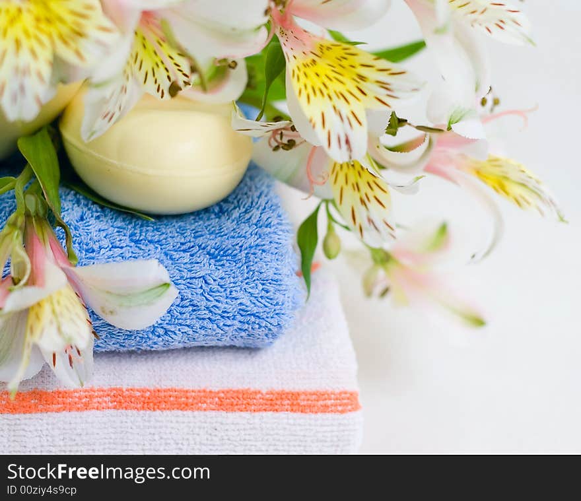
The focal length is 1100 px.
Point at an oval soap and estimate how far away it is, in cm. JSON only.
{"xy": [160, 154], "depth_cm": 44.4}
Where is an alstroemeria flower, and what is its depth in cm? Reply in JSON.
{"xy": [471, 171], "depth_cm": 48.9}
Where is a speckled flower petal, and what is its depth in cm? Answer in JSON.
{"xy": [338, 90], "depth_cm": 39.1}
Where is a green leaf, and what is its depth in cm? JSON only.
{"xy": [47, 177], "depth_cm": 43.5}
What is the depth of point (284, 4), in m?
0.392
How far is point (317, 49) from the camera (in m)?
0.401
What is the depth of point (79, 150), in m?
0.451
